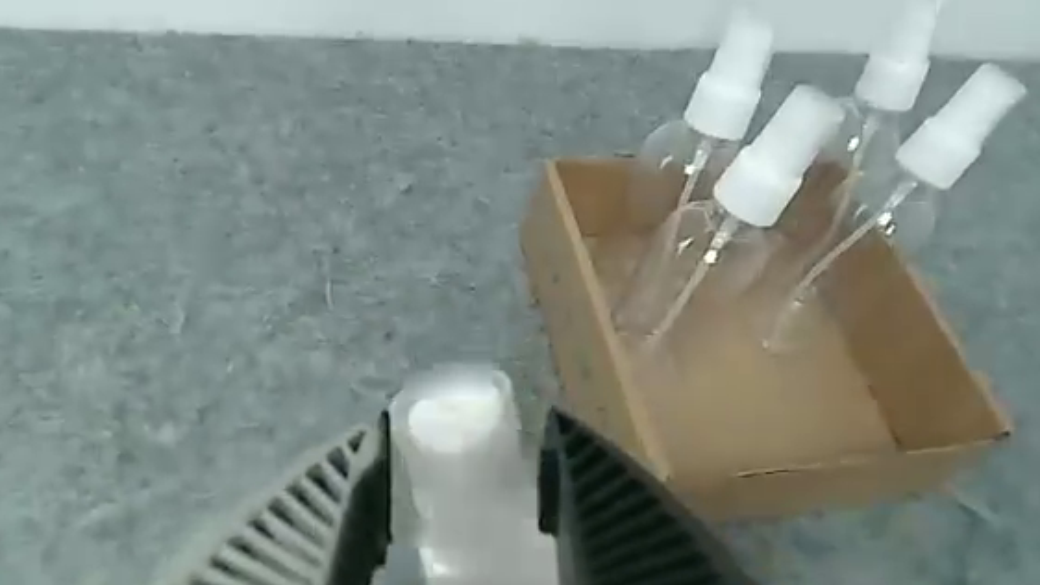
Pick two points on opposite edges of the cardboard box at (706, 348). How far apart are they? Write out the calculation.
Real size ≈ 19.3 cm
Endpoints: (535, 297), (999, 437)
Size in the image = sqrt((999 - 535)^2 + (437 - 297)^2) = 485 px
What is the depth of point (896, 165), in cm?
37.5
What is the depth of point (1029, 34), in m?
0.612
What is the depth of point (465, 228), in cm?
40.1
